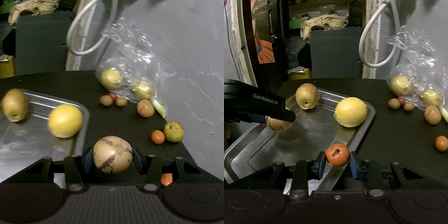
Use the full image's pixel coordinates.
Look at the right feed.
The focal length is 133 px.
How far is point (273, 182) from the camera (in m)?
0.06
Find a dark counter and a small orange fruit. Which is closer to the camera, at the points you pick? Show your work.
Dark counter: at (398, 142), depth ≈ 23.3 cm
Small orange fruit: at (337, 154), depth ≈ 13.5 cm
Comparison: 13.5 < 23.3
Answer: small orange fruit
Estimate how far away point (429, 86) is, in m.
0.28
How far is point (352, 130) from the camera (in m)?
0.26
